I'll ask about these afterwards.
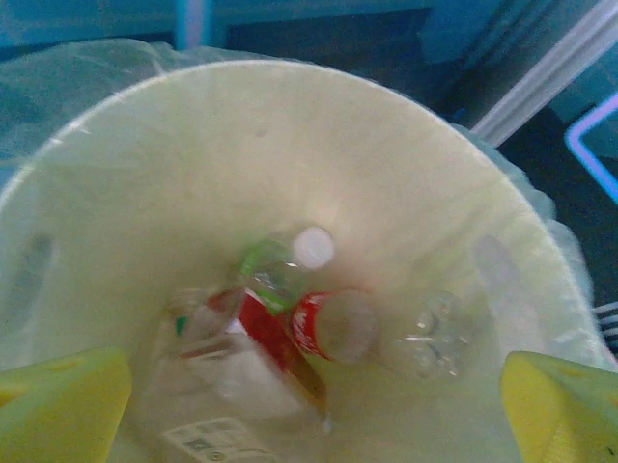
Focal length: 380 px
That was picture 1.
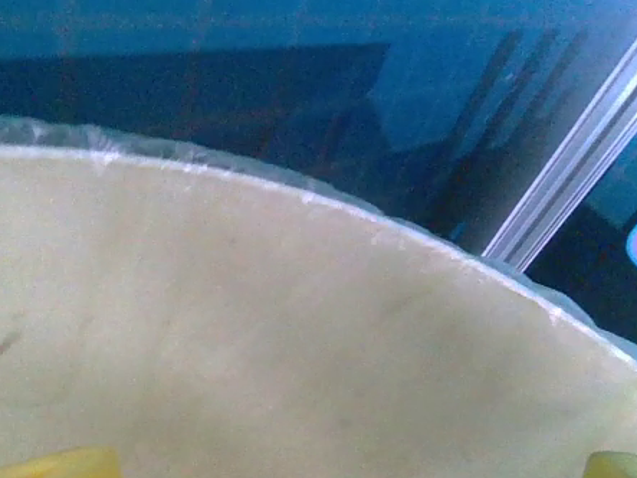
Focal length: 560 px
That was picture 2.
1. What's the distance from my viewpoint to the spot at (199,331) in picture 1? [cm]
around 31.8 cm
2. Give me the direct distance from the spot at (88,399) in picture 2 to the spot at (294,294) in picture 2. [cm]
around 6.5 cm
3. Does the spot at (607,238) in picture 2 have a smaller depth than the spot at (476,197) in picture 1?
no
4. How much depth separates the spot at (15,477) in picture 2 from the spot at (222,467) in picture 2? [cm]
around 9.7 cm
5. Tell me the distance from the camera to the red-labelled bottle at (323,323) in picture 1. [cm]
around 32.9 cm
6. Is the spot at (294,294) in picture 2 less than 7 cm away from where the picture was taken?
no
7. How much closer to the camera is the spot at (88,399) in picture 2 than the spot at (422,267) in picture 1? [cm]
12.6 cm
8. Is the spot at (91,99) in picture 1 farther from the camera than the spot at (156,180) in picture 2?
yes
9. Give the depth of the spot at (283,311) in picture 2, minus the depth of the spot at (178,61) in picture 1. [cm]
-3.5 cm
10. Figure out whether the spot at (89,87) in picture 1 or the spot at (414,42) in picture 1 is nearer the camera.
the spot at (89,87) in picture 1
